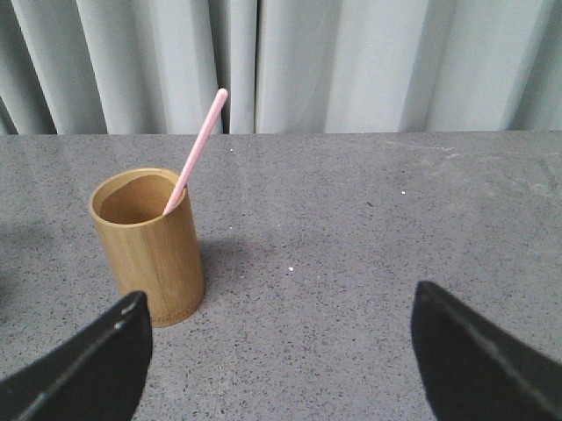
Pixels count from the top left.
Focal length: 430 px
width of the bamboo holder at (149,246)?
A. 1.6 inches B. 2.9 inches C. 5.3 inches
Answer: B. 2.9 inches
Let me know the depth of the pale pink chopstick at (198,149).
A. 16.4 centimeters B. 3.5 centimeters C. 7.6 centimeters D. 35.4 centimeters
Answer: D. 35.4 centimeters
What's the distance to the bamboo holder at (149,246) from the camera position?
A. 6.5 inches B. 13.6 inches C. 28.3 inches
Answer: B. 13.6 inches
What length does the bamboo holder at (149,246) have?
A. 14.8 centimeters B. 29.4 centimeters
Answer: A. 14.8 centimeters
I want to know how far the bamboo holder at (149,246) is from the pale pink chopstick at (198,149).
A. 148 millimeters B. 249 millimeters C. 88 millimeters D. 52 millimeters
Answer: C. 88 millimeters
